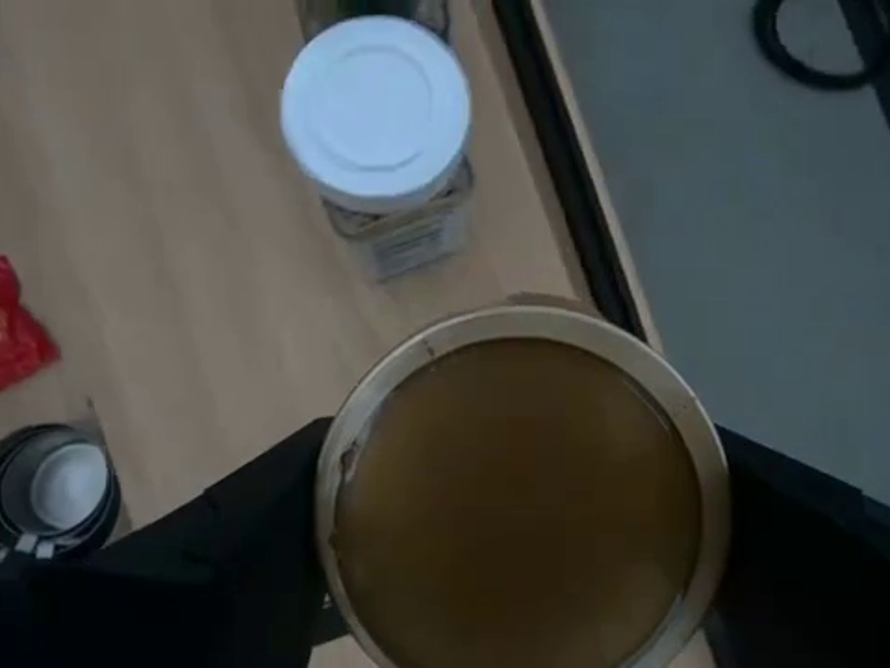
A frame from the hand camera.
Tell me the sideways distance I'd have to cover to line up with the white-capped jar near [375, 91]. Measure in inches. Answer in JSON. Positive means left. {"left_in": 1.1}
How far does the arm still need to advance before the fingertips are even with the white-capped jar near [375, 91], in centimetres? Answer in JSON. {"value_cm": 5.7}
